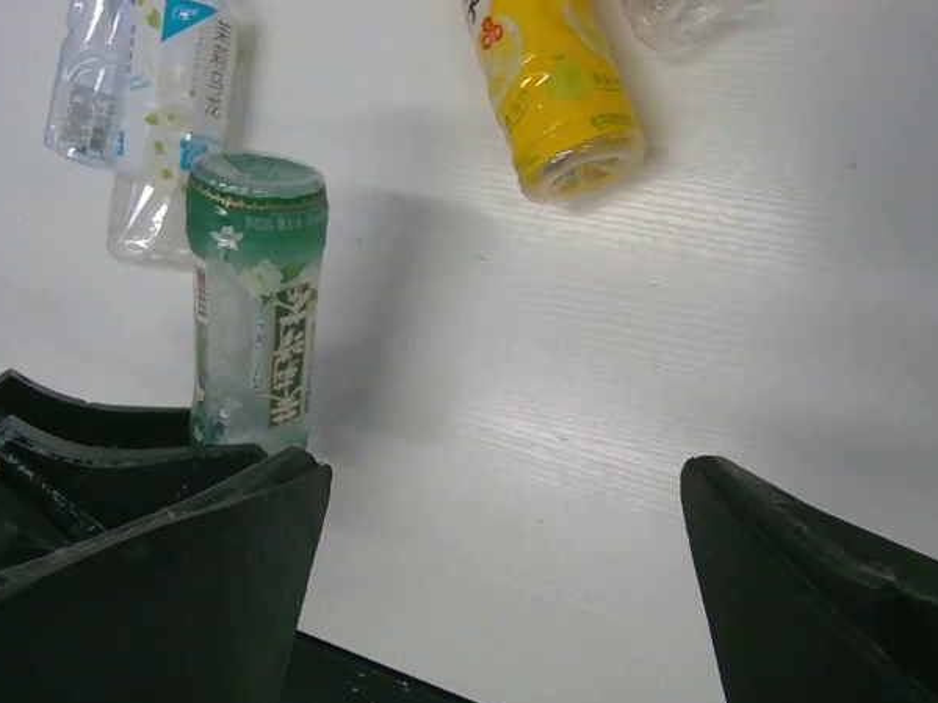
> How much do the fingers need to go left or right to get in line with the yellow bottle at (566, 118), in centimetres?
right 2.7 centimetres
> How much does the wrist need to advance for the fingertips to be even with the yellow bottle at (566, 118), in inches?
8.6 inches
